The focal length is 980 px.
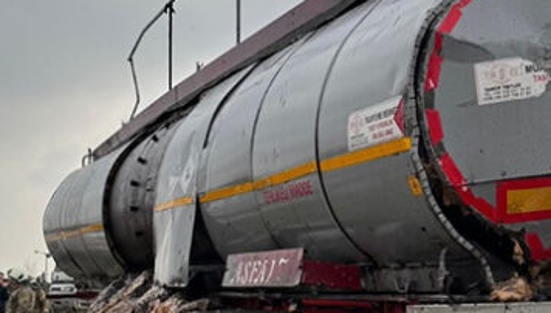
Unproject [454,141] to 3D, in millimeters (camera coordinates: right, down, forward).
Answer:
(857, -70, 4705)

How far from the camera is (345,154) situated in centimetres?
545

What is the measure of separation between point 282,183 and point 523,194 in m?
2.02

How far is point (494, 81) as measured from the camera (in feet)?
15.5

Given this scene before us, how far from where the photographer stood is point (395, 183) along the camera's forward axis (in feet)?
16.3

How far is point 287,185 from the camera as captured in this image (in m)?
6.30

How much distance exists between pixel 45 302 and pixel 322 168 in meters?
14.8

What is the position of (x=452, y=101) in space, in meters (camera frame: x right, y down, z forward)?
(0.85, -0.26, 4.73)

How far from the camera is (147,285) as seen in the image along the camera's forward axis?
32.6 ft

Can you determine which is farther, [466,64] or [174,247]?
[174,247]

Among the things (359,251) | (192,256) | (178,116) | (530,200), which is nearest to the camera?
(530,200)

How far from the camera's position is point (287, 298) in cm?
660

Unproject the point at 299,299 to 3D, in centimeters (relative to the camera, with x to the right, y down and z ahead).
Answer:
(15, 92, 624)

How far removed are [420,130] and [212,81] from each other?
4895mm

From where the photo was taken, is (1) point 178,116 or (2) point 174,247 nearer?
(2) point 174,247

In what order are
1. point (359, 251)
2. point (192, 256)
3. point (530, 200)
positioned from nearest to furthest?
point (530, 200)
point (359, 251)
point (192, 256)

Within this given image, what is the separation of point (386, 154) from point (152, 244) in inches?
229

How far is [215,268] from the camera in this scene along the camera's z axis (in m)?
8.21

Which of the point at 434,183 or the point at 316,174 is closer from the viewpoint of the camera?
the point at 434,183

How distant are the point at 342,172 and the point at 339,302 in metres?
0.85

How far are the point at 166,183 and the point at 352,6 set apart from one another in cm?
318

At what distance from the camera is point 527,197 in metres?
4.70

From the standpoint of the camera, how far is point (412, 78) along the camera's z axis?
4.81 meters
